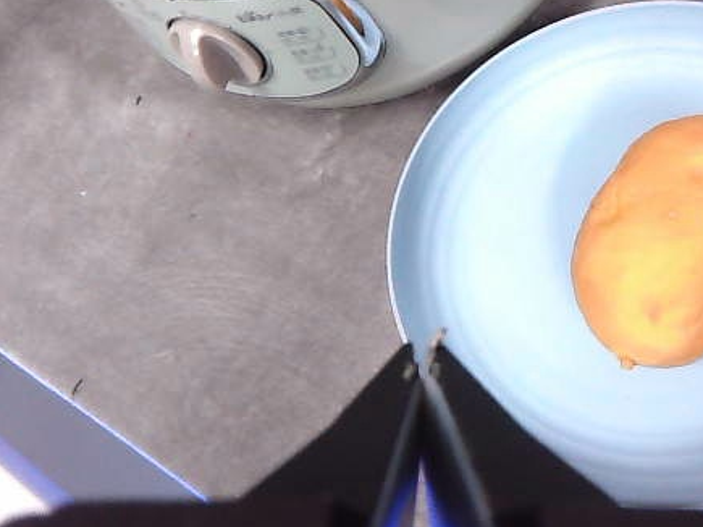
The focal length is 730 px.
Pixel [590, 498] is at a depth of 8.0 cm.
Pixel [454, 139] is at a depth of 32.1 cm.
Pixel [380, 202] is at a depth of 34.4 cm.
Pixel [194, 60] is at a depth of 29.1 cm.
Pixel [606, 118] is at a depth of 30.4 cm.
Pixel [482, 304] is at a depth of 30.5 cm.
